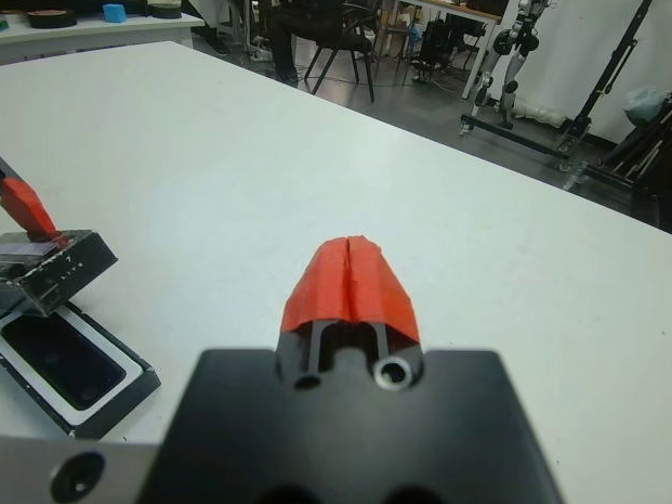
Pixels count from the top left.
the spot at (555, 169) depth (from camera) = 224 centimeters.
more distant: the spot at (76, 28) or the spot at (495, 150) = The spot at (495, 150).
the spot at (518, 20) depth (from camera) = 223 centimeters.
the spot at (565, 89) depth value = 259 centimeters.
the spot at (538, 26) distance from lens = 256 centimeters.
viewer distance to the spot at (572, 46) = 245 centimeters.
